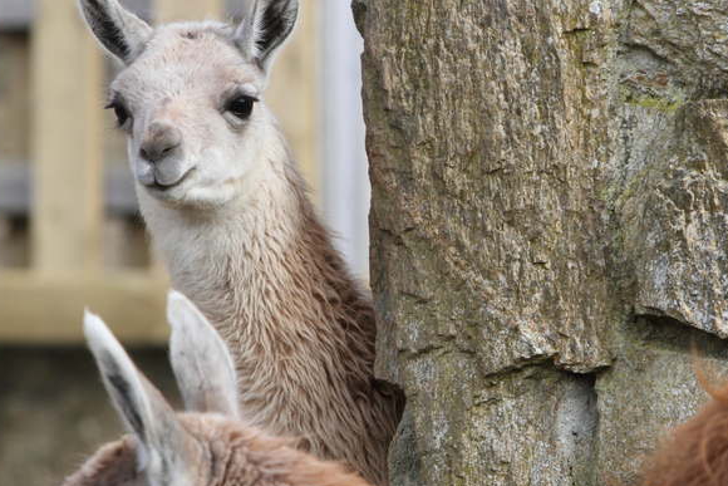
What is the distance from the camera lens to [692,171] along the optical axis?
9.61 m

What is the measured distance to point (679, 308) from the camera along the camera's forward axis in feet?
31.5

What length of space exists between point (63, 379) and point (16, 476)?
655mm

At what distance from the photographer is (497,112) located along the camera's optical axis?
10170mm

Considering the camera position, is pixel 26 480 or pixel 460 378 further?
pixel 26 480

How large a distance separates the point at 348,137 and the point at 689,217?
1010 cm

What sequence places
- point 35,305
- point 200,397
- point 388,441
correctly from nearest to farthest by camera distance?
point 200,397 < point 388,441 < point 35,305

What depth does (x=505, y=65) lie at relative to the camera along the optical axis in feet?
33.4

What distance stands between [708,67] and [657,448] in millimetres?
1187

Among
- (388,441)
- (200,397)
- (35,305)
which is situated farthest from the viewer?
(35,305)

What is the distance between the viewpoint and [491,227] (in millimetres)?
10184

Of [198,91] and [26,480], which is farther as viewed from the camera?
[26,480]

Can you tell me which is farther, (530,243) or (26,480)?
(26,480)

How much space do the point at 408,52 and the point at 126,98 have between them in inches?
127

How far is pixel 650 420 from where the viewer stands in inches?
382

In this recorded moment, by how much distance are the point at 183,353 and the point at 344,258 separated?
458 centimetres

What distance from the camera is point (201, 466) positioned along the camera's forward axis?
794 centimetres

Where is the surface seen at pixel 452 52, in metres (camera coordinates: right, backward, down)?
(0.27, -10.33, -0.58)

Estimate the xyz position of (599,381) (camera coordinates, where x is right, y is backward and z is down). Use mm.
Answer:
(696, -9964, 408)

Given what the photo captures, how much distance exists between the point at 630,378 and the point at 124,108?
4257mm

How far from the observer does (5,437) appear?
20.5 meters

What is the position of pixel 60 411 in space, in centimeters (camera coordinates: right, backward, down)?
(-184, -2049, 102)

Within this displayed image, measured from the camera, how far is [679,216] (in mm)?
9590
